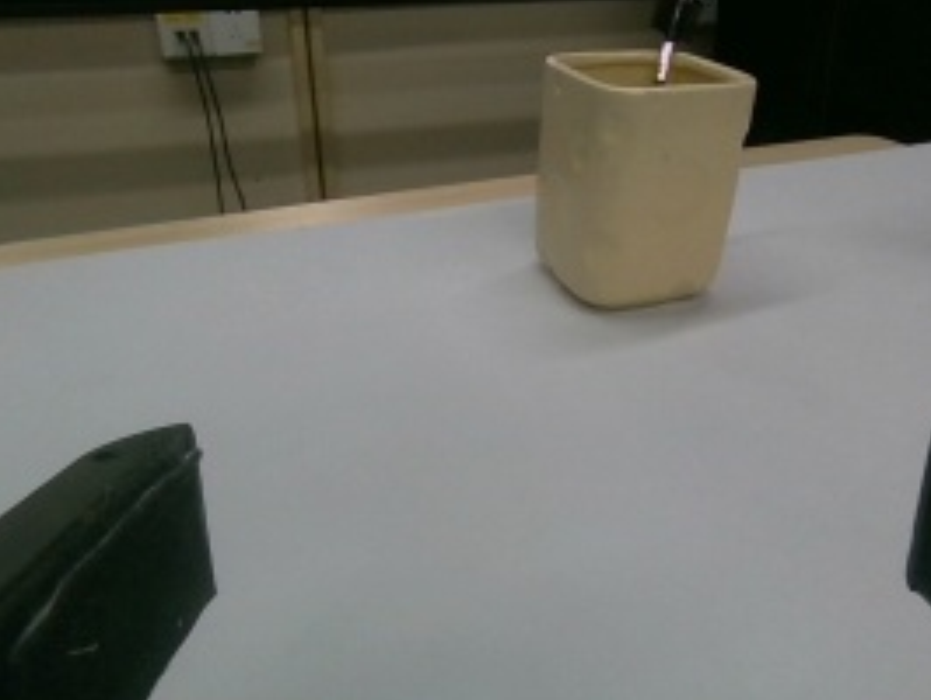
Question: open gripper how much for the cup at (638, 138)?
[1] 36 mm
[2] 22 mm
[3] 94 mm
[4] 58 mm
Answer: [3]

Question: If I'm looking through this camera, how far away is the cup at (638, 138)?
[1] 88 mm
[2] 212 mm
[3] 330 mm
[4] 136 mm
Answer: [3]

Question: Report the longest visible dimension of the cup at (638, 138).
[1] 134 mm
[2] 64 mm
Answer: [1]

